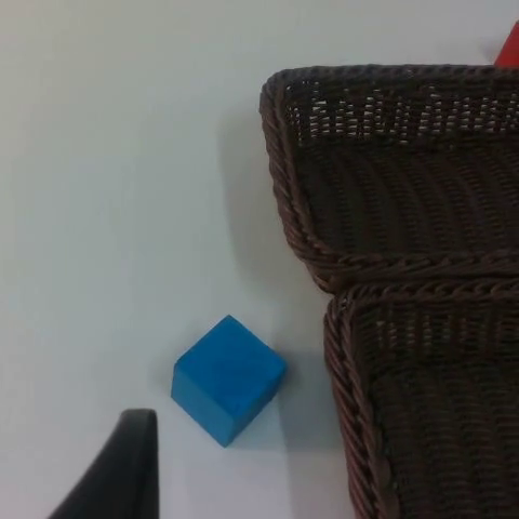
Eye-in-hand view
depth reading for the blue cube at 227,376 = 0.386 m
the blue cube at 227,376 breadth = 0.066 m
